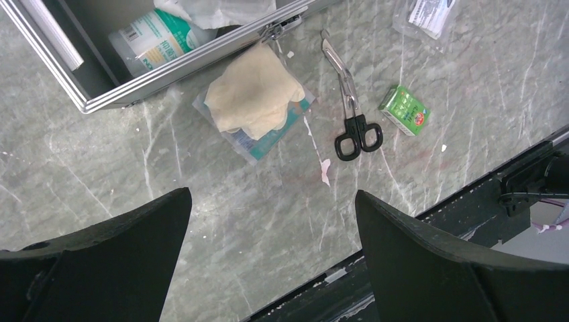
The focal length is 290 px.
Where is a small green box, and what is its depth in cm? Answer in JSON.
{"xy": [402, 107], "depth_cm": 32.8}
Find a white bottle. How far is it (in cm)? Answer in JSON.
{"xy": [160, 36], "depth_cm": 21.2}
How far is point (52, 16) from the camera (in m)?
0.143
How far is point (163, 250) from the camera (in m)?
0.116
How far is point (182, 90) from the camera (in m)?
0.269
